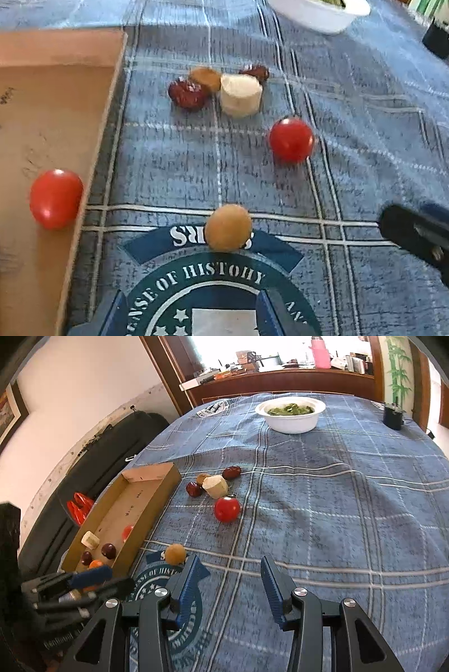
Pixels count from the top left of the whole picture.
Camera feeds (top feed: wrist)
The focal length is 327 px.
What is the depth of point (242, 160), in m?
0.224
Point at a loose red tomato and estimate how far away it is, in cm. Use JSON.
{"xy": [290, 139], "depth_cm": 21.1}
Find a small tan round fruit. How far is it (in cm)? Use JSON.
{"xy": [228, 226], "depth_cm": 17.7}
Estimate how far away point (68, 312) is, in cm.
16.1
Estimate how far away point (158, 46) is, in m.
0.286
